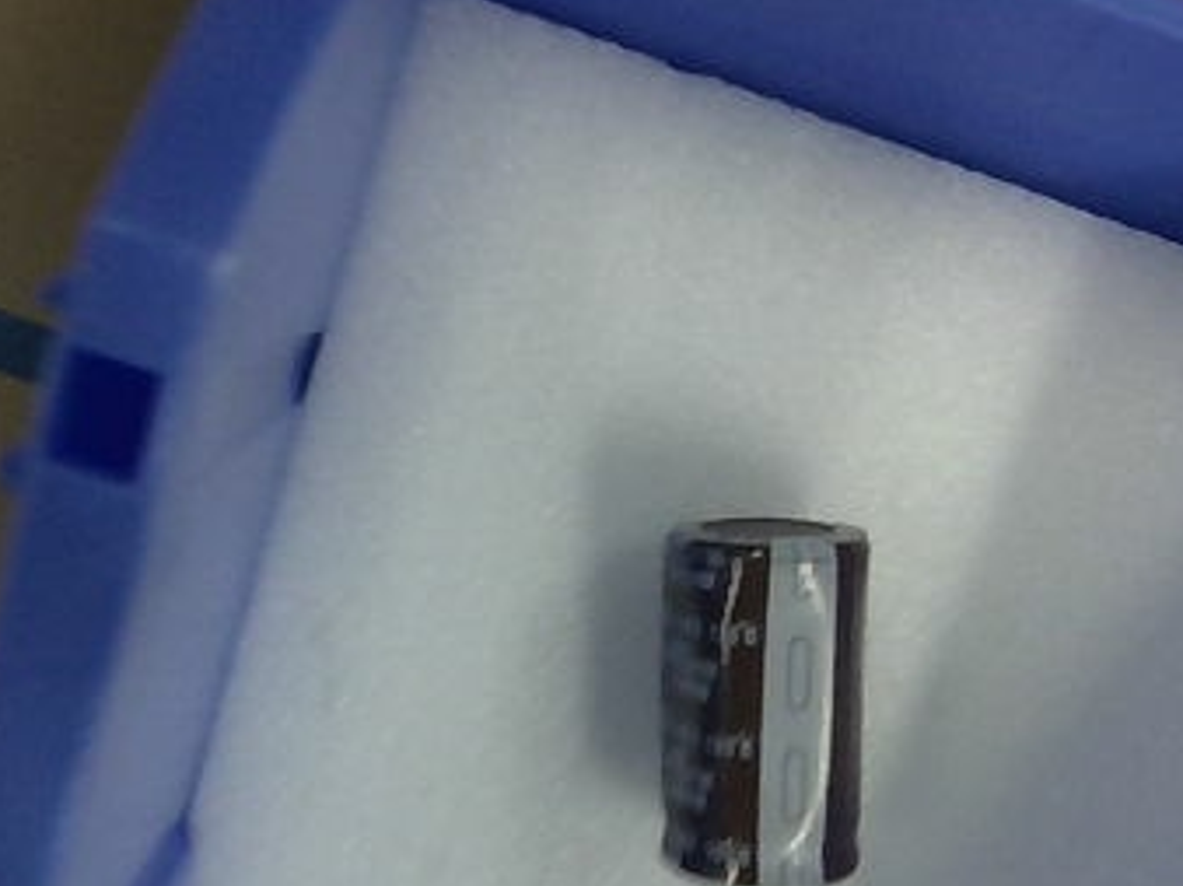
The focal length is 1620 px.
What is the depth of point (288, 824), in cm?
28.1
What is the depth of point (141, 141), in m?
0.16
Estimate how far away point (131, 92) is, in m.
0.26
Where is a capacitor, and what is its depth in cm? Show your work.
Pixel: (761, 593)
Endpoints: (663, 703), (859, 703)
Size in the image = 859 - 663 = 196 px
Real size ≈ 3.1 cm
Depth = focal length * real size / size in the image = 1620 * 3.1 / 196 = 25.6 cm
